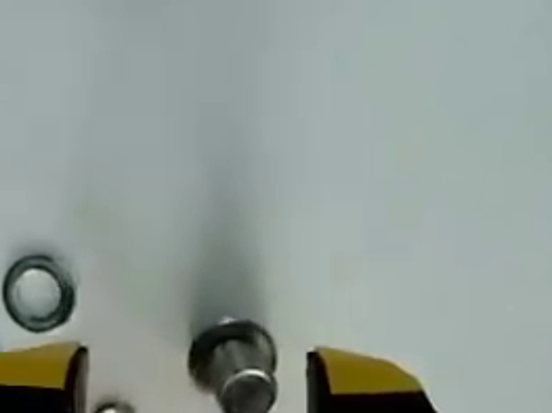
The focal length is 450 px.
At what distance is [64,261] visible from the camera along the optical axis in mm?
182

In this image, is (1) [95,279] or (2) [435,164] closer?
(1) [95,279]

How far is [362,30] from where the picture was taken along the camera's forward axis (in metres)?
0.226

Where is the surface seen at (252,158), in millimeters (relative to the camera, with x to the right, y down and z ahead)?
(-10, -22, 204)

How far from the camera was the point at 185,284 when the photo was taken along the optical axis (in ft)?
0.625

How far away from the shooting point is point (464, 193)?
0.730ft

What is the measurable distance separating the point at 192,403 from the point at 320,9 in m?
0.207

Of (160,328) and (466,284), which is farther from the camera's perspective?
(466,284)

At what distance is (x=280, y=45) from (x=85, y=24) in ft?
0.334

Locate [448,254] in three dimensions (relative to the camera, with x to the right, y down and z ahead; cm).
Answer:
(8.9, 2.6, 21.6)

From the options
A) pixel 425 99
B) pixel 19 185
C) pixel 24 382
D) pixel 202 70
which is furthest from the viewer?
pixel 425 99

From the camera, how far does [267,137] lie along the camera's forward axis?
0.679 ft

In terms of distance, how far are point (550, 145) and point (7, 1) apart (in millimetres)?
334

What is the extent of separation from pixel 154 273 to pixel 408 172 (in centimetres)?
13.1

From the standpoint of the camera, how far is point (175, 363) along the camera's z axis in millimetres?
185

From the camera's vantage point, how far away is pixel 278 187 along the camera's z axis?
204 millimetres

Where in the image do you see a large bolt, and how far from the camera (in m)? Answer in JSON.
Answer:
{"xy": [234, 365], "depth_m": 0.132}

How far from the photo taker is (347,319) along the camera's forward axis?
20.1cm
